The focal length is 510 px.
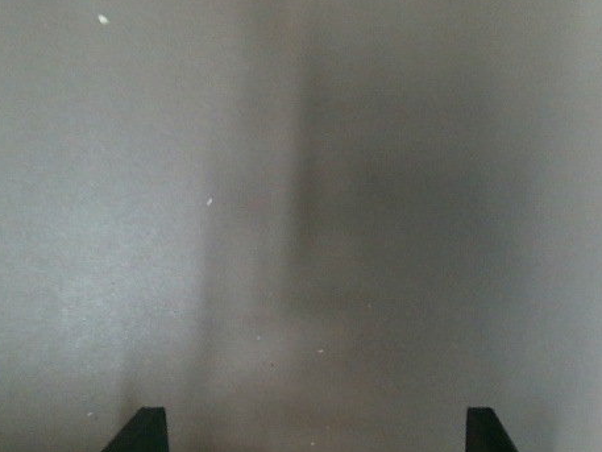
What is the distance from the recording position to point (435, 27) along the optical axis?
0.960 ft

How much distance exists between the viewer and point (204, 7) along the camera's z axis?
0.276m

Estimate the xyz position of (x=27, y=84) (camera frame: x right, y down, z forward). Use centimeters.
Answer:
(-13.7, -7.0, 26.6)

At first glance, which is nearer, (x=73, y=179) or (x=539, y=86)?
(x=73, y=179)

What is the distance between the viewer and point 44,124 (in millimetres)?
268

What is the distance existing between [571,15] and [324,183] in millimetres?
179

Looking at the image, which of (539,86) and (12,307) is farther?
(539,86)

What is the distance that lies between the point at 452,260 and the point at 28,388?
0.807 feet

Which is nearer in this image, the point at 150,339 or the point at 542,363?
the point at 150,339

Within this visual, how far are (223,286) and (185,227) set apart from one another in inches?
1.51

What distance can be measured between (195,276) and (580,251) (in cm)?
23.4

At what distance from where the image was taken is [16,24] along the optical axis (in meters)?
0.265

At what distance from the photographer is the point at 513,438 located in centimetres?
30.9

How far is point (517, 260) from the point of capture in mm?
305

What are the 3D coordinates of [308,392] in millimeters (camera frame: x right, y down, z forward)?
(5, 97, 291)

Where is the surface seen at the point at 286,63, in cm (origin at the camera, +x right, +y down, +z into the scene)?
(-0.7, -8.7, 28.2)

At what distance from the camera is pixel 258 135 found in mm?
282

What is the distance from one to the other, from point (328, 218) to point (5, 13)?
7.50 inches

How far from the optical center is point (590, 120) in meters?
0.307

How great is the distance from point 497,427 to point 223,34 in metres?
0.233

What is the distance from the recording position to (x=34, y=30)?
0.873 feet
